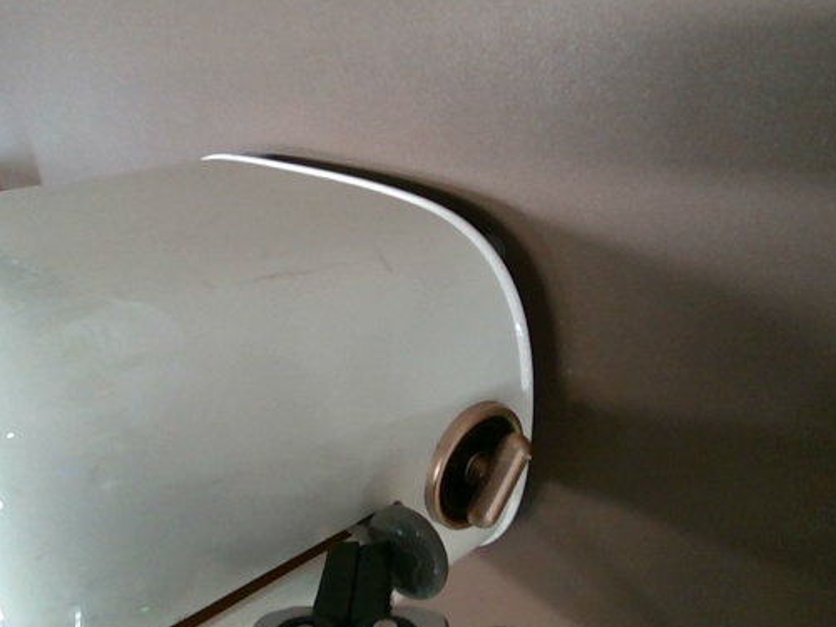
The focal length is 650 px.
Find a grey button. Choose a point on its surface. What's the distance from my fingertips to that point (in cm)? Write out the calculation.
Where the fingertips would meet: at (366, 567), depth ≈ 15.5 cm
Grey button: at (410, 549), depth ≈ 15.1 cm
Ahead = object depth - fingertip depth = 15.1 - 15.5 = -0.4 cm
Right of the fingertips ≈ 1.1 cm
Down from the fingertips ≈ -0.6 cm
Straight-line distance = sqrt(ahead^2 + right^2 + down^2) = sqrt((-0.4)^2 + 1.1^2 + (-0.6)^2) = 1.3 cm
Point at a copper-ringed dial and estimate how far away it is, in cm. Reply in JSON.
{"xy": [477, 467], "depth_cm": 18.4}
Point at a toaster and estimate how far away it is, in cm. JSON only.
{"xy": [199, 412], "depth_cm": 13.4}
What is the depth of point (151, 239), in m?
0.170
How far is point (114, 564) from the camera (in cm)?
12.4
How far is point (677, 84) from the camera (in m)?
0.156
